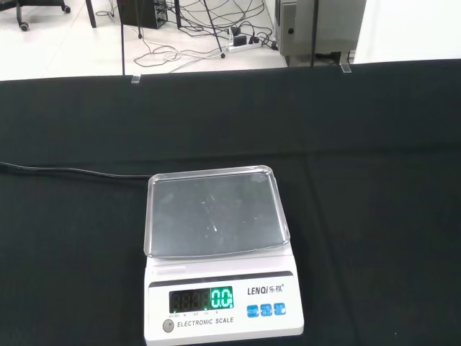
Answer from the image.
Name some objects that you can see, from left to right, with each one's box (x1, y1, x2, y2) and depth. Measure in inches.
1. black power cable: [95, 0, 115, 18], 134.2 in
2. white electronic scale: [144, 166, 304, 346], 21.7 in
3. white power strip: [228, 37, 262, 53], 115.1 in

